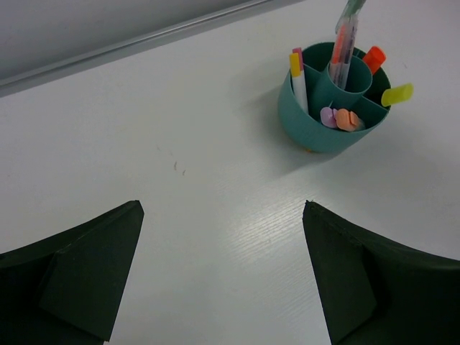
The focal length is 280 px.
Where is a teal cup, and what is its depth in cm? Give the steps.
Position in the image: (302, 126)
Opposite edges: (293, 140), (364, 63)
Apparent size = √((364 − 293)² + (140 − 63)²) = 105 px
Physical size ≈ 14.1 cm
Distance = focal length × physical size ÷ apparent size = 280 × 14.1 ÷ 105 = 37.6 cm
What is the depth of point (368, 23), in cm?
56.4
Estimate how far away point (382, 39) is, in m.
0.553
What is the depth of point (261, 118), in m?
0.465
